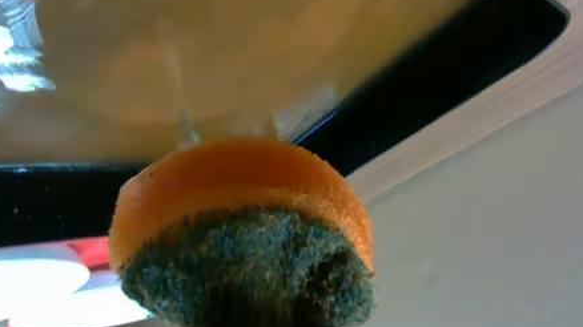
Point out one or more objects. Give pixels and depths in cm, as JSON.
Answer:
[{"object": "sponge", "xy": [241, 227], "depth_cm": 7.2}]

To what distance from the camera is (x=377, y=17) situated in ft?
0.593

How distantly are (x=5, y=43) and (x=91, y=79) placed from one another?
0.032 metres

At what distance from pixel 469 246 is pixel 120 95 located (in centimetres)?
42.6

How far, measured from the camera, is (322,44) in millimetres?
185

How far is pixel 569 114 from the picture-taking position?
41.8 cm

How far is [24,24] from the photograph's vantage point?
0.120 metres

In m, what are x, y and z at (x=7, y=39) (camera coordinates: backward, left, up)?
(-0.122, 0.085, 0.037)

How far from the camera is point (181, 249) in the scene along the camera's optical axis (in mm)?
72

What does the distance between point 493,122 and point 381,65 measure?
251 millimetres

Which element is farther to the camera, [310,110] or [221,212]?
[310,110]

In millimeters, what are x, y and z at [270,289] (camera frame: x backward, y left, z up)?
(-72, 3, -20)

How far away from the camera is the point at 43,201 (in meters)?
0.190

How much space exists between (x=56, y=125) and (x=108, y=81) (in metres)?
0.034

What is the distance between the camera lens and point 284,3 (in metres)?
0.152

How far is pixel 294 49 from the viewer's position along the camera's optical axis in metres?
0.181

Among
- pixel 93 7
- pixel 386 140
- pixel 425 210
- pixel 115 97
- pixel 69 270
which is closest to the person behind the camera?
pixel 93 7

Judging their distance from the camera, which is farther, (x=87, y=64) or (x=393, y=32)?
(x=393, y=32)
